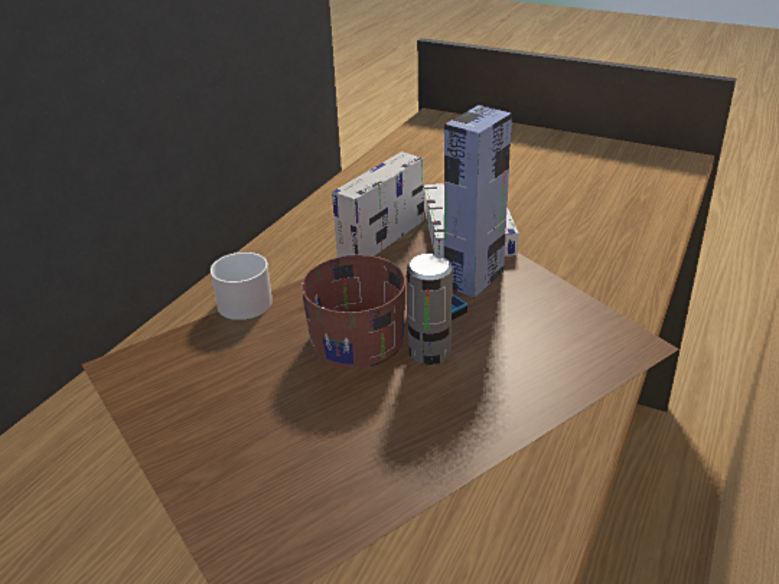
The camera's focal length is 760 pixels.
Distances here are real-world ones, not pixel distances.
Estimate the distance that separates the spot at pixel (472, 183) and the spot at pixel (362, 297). 21.4 cm.
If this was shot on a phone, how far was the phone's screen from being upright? 35°.
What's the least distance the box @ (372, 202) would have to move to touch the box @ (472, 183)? 13.2 cm.
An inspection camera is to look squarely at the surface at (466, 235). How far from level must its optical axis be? 0°.
